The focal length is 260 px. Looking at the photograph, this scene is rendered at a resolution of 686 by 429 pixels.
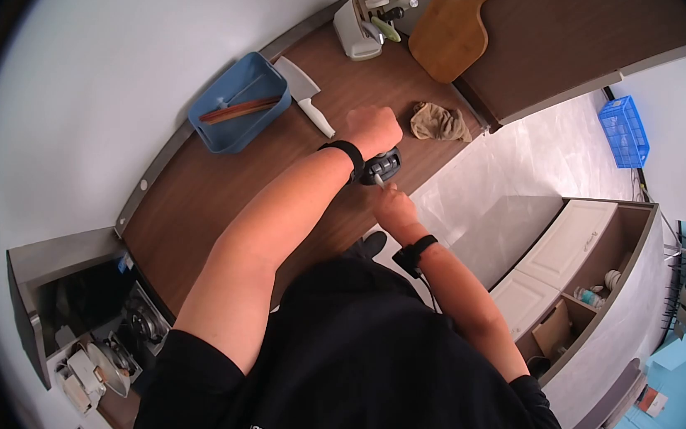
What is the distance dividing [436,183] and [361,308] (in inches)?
47.66

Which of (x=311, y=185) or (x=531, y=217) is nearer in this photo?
(x=311, y=185)

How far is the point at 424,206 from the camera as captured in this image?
138.1cm

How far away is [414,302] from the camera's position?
35.4cm

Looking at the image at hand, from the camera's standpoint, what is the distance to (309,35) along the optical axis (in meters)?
0.59

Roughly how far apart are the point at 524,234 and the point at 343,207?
1412mm

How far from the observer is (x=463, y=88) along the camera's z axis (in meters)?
0.59

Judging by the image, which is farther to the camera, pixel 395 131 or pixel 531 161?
pixel 531 161

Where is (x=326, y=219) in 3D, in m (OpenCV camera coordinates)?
(-0.038, 0.012, 0.594)

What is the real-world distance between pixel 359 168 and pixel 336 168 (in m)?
0.05

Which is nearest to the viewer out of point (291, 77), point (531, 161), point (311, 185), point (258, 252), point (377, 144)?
point (258, 252)

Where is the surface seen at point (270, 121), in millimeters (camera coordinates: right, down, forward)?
(-180, -227, 583)

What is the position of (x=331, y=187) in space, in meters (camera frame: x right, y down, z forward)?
(-0.015, -0.035, 0.329)

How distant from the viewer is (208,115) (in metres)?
0.57

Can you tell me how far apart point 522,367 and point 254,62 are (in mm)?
832

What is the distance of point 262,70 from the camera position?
0.59 meters

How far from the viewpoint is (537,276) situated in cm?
105.7

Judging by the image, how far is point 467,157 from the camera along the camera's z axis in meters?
1.37

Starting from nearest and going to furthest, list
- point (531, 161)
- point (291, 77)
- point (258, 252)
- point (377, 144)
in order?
point (258, 252), point (377, 144), point (291, 77), point (531, 161)

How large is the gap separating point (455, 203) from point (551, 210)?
822 mm

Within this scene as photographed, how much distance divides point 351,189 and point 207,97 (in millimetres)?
446

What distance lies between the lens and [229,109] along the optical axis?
58.6 cm
